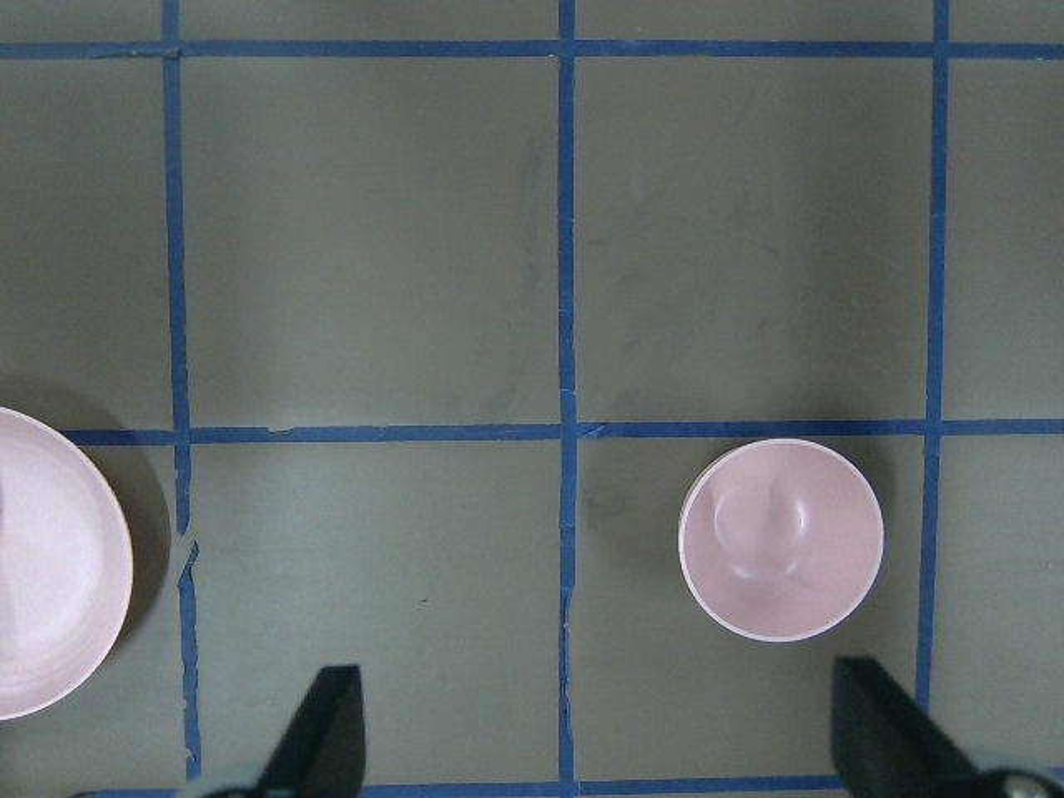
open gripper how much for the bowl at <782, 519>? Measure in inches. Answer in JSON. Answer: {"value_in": 4.7}
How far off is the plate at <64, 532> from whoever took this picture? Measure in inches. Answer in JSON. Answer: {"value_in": 18.9}
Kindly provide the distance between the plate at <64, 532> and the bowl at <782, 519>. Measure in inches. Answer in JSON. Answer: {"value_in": 17.8}
